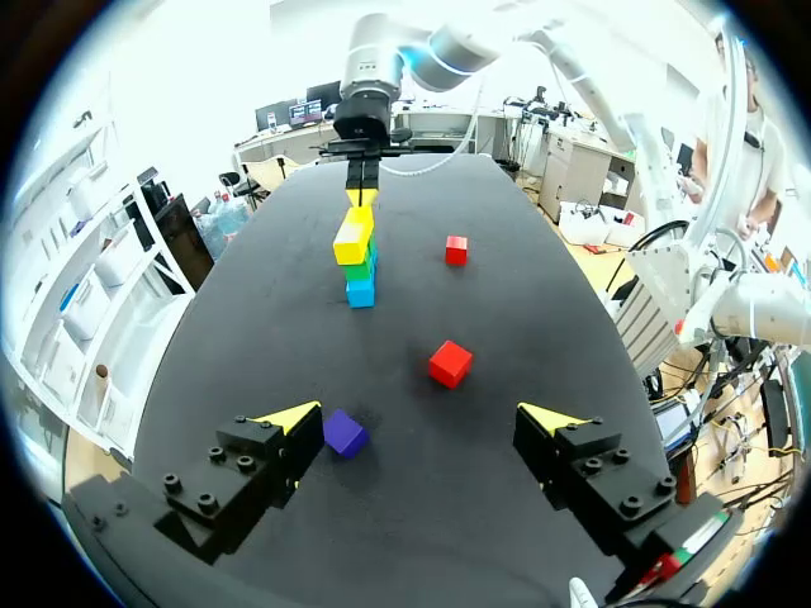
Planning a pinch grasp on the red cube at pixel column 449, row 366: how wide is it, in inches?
1.4 in
